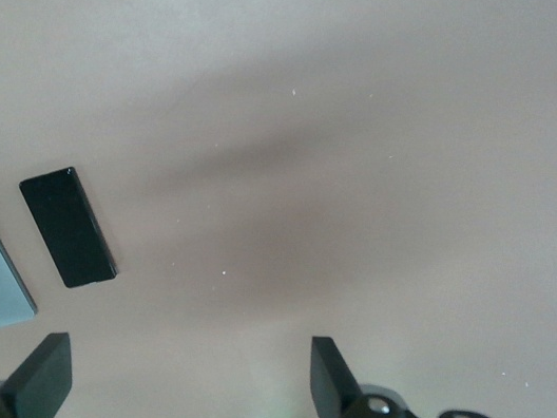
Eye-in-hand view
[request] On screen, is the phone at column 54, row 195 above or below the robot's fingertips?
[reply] above
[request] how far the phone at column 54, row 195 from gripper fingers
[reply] 0.405 m
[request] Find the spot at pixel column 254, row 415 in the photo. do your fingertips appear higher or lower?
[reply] higher
